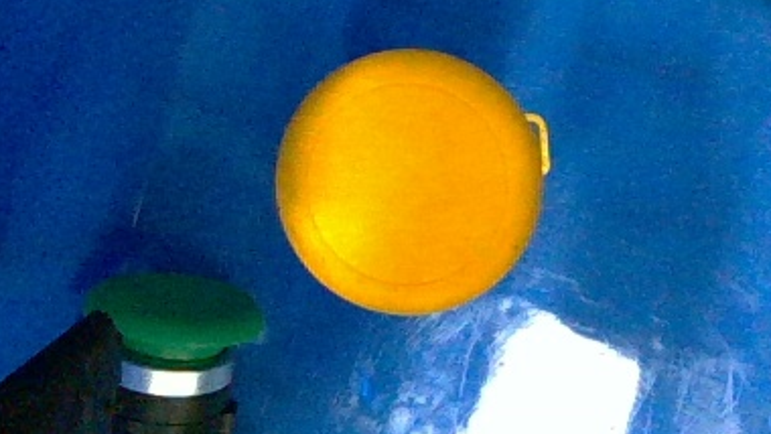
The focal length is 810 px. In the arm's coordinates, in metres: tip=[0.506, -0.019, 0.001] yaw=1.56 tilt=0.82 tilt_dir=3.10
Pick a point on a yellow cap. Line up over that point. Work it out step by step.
Yellow cap: at (410, 163)
Spot straight below the gripper: (385, 366)
Gap right in the picture ≈ -0.004 m
Gap up in the picture ≈ 0.021 m
Picture right, in the arm's axes = (cos(yaw), sin(yaw)) = (cos(1.56), sin(1.56)) = (0.011, 1.000)
Picture up, in the arm's axes = (-sin(yaw), cos(yaw)) = (-1.000, 0.011)
Move = gap right · picture right + gap up · picture up = -0.004 · (0.011, 1.000) + 0.021 · (-1.000, 0.011) = (-0.021, -0.004) m
New position = tip + move = (0.506, -0.019) + (-0.021, -0.004) = (0.485, -0.023) m
Length of the move = √((-0.021)² + (-0.004)²) = 0.021 m
Lined up before the move (within 0.02 m)? 0.021 ≥ 0.02, so no
